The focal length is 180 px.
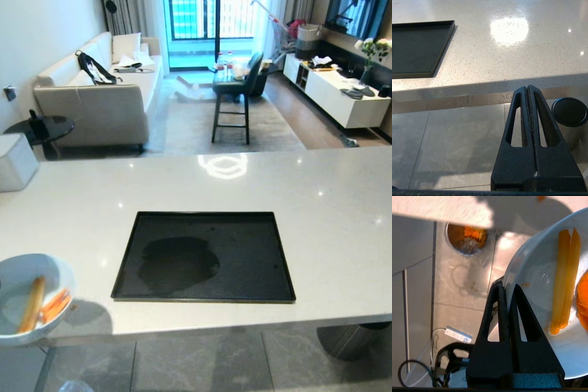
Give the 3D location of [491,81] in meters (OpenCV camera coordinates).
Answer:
(0.006, -0.036, 0.388)

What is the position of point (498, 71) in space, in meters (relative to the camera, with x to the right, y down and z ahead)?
(0.021, -0.061, 0.406)

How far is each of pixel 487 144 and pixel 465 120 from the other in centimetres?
26.5

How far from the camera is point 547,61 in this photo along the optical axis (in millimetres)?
407

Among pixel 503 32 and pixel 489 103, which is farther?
pixel 489 103

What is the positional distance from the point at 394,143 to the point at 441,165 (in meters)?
0.40

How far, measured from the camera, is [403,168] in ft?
3.80

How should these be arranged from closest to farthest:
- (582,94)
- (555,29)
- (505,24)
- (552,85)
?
(552,85) < (555,29) < (505,24) < (582,94)

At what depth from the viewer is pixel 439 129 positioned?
1306mm

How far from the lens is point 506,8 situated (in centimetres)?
61.4

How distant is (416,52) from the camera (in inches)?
19.61

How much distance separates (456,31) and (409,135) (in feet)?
3.27

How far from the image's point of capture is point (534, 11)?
1.891ft

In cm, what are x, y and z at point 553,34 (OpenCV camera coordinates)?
(17.8, -17.9, 47.5)

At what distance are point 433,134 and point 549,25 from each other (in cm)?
107.6

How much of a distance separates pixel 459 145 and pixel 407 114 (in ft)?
1.72

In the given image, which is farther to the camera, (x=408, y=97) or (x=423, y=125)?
(x=423, y=125)

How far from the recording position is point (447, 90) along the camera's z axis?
41.0cm

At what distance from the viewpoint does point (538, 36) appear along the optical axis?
47.8 cm

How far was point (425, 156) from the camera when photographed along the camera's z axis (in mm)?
1185

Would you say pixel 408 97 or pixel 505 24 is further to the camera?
pixel 505 24

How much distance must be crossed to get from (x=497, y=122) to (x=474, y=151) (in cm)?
25.3

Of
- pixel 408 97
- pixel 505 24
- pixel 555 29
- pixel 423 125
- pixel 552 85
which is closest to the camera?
pixel 552 85
